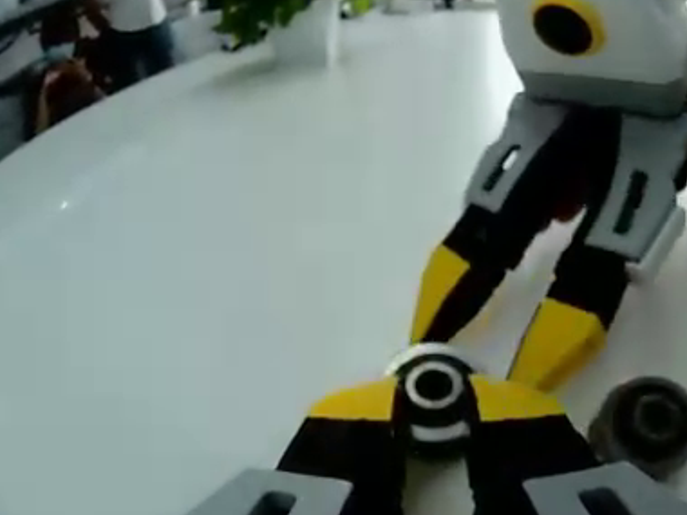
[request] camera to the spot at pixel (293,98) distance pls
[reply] That's 48.4 centimeters.
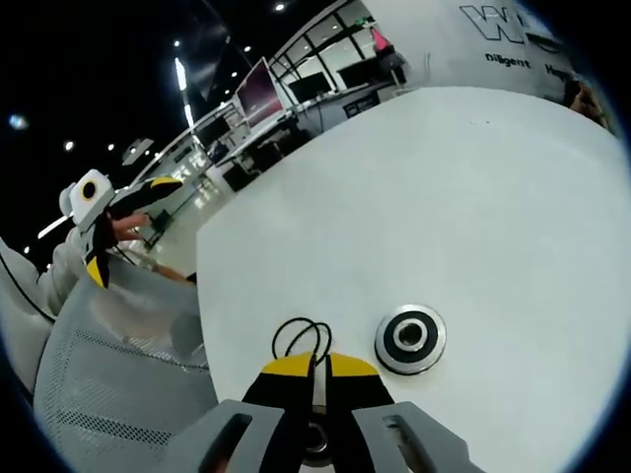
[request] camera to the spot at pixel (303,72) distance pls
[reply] That's 314.0 centimeters.
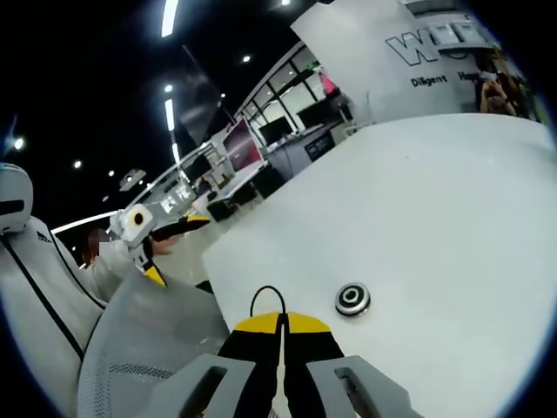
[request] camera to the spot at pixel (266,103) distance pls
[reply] That's 381.0 centimeters.
